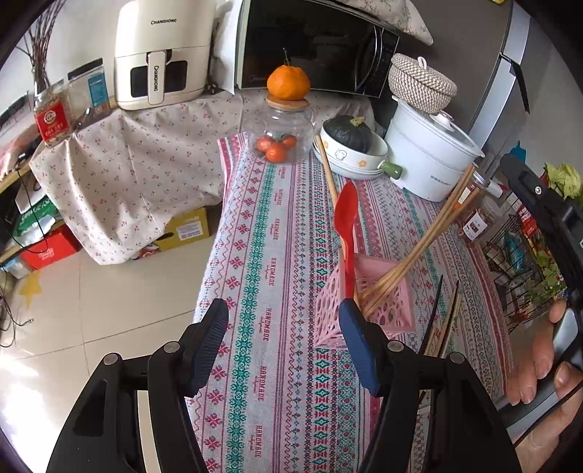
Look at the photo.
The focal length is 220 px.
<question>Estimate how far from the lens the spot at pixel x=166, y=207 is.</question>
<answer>51.7 cm.</answer>
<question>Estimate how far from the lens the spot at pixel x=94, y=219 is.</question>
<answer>39.0 cm.</answer>
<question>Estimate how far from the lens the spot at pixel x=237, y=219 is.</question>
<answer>33.8 cm.</answer>
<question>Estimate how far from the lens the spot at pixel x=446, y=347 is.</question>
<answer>25.3 cm.</answer>
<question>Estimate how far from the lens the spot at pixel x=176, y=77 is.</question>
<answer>33.9 cm.</answer>
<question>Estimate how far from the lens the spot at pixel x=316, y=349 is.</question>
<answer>24.6 cm.</answer>
